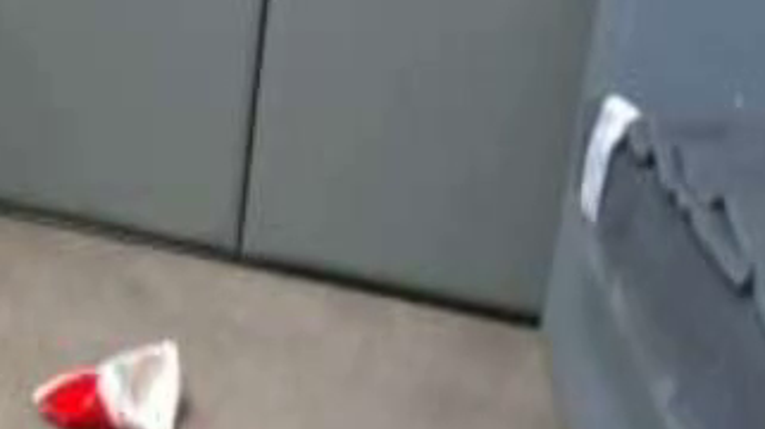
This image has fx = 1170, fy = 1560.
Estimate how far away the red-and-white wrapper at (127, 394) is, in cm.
111.4
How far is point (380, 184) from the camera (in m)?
1.458
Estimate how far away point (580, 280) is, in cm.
123.1
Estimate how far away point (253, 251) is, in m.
1.505
